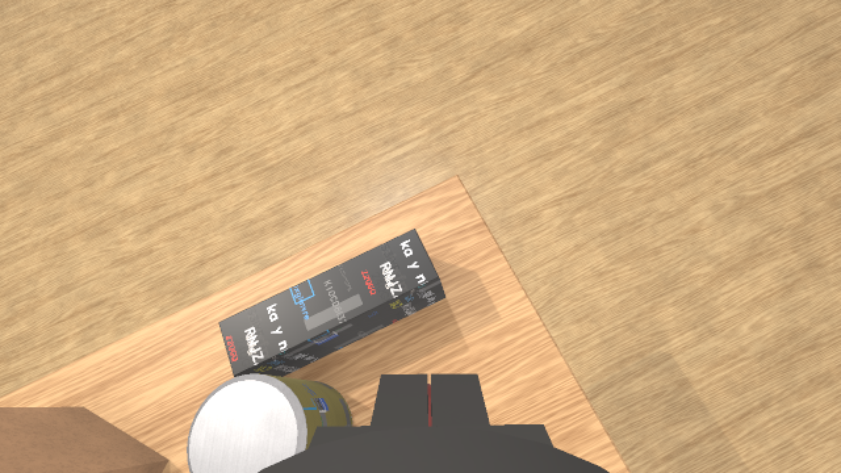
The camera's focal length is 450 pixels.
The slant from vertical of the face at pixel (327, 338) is 1 deg.
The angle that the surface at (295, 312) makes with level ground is 0 deg.
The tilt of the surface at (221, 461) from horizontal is 0 deg.
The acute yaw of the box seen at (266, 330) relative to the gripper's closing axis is 24 deg.
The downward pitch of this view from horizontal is 69 deg.
